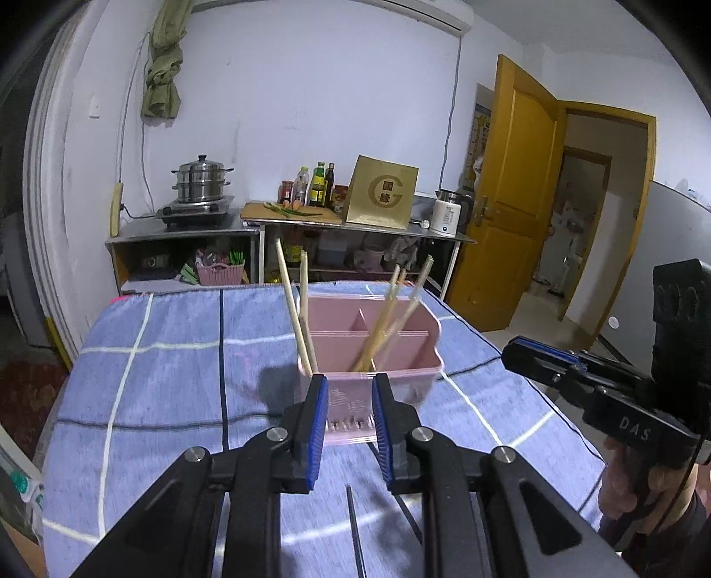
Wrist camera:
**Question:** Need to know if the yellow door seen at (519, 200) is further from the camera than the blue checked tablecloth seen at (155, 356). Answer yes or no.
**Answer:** yes

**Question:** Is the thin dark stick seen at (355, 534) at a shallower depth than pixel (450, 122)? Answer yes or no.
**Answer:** yes

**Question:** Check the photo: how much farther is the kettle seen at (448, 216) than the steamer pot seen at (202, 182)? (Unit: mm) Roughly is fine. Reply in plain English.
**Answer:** Around 282mm deeper.

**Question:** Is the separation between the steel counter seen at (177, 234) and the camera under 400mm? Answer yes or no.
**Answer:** no

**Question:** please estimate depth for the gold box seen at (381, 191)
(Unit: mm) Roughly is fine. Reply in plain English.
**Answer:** The gold box seen at (381, 191) sits about 1128mm away.

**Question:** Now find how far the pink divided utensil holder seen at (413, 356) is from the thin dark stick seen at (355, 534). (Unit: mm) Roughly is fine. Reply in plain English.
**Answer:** Looks like 205mm.

